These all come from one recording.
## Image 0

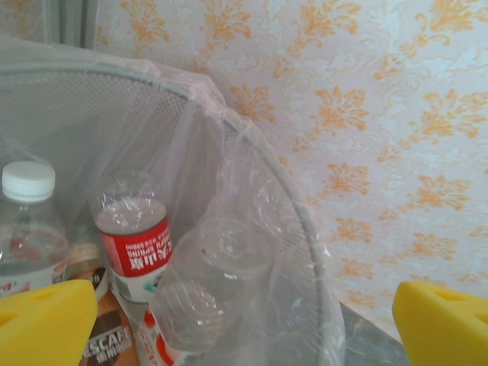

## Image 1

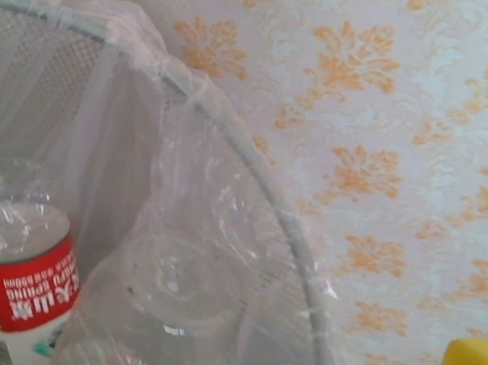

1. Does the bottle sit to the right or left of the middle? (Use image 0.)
Left.
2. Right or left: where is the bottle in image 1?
Left.
